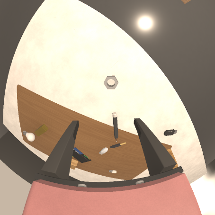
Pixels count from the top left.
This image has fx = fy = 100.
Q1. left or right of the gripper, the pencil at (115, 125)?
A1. right

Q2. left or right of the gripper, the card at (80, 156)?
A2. left

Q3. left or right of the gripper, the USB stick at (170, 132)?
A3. right

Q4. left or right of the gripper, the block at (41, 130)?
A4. left

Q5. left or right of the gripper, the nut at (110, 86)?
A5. right

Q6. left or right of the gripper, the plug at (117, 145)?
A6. right

